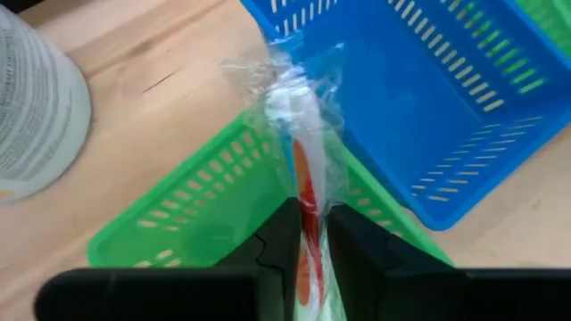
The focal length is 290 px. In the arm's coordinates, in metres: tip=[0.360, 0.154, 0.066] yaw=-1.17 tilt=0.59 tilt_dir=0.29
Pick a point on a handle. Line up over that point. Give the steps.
Handle: pixel (306, 201)
Spot straight below the gripper: (314, 213)
Offset right in the image: about -0.004 m
Offset up in the image: about 0.003 m
Image right, in the arm's axes = (cos(yaw), sin(yaw)) = (cos(-1.17), sin(-1.17)) = (0.390, -0.921)
Image up, in the arm's axes = (-sin(yaw), cos(yaw)) = (0.921, 0.390)
Move = offset right * image right + offset up * image up = -0.004 * (0.390, -0.921) + 0.003 * (0.921, 0.390) = (0.001, 0.005) m
New position = tip + move = (0.360, 0.154) + (0.001, 0.005) = (0.361, 0.159) m
Distance to move = sqrt(0.001^2 + 0.005^2) = 0.005 m
Lined up before the move (within 0.02 m)? 0.005 < 0.02, so yes
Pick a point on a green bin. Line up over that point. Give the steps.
Green bin: pixel (201, 209)
Spot straight below the gripper: (314, 213)
Offset right in the image: about -0.057 m
Offset up in the image: about 0.006 m
Image right, in the arm's axes = (cos(yaw), sin(yaw)) = (cos(-1.17), sin(-1.17)) = (0.390, -0.921)
Image up, in the arm's axes = (-sin(yaw), cos(yaw)) = (0.921, 0.390)
Move = offset right * image right + offset up * image up = -0.057 * (0.390, -0.921) + 0.006 * (0.921, 0.390) = (-0.017, 0.055) m
New position = tip + move = (0.360, 0.154) + (-0.017, 0.055) = (0.343, 0.209) m
Distance to move = sqrt((-0.017)^2 + 0.055^2) = 0.058 m
Lined up before the move (within 0.02 m)? 0.058 >= 0.02, so no
